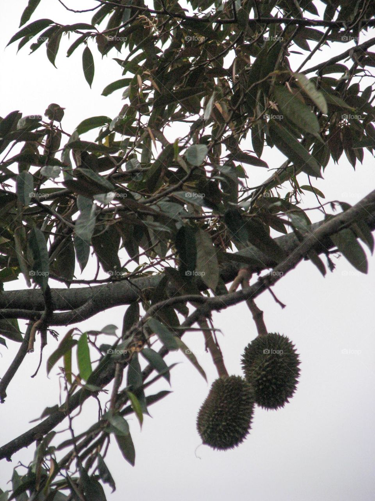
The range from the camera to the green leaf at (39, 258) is 5 ft.
